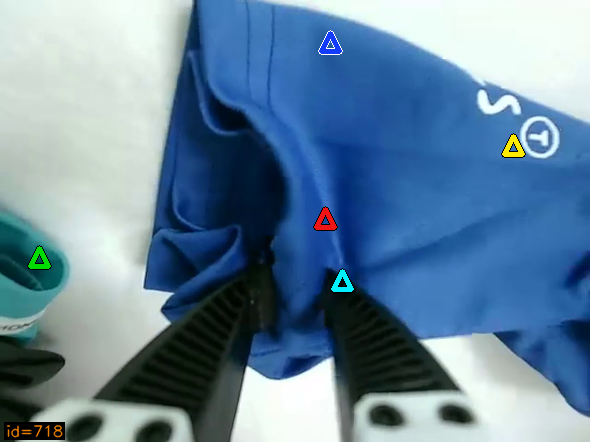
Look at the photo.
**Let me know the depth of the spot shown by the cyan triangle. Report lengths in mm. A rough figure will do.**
122

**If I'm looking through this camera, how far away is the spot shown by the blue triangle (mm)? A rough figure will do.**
106

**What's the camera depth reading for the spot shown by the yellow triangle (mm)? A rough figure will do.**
119

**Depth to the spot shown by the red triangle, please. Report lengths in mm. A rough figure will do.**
129

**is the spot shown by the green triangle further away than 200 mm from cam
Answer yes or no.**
no

